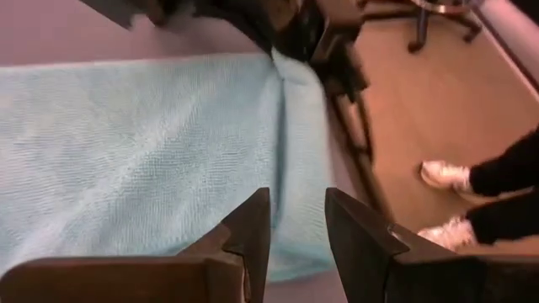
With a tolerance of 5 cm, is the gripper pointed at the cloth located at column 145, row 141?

Nope

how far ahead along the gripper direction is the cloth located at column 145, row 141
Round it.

Approx. 8 cm.

